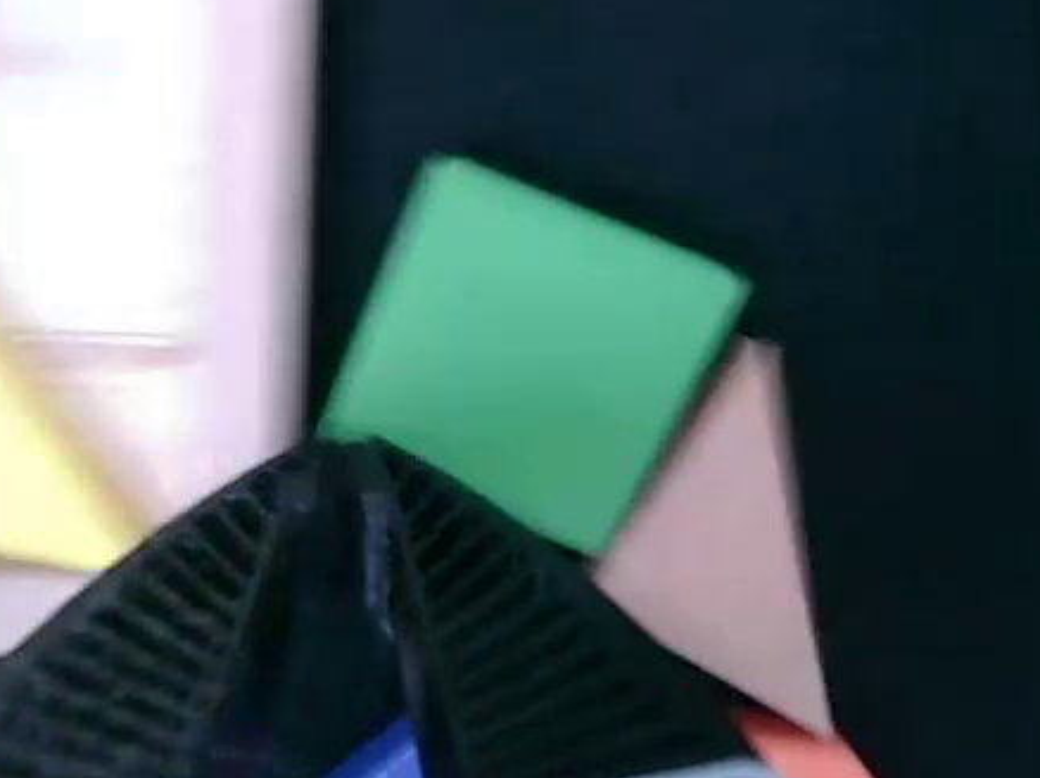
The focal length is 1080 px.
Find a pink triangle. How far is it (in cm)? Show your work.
Pixel: (727, 541)
Opposite edges: (597, 566), (799, 536)
Span in pixels = √((799 - 597)² + (566 - 536)²) = 204 px
True span ≈ 2.3 cm
Depth = focal length × true span / span in pixels = 1080 × 2.3 / 204 = 12.2 cm
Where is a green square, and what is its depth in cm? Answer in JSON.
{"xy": [537, 349], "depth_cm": 11.7}
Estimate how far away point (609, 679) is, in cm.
9.1
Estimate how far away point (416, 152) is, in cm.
12.1
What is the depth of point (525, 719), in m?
0.09
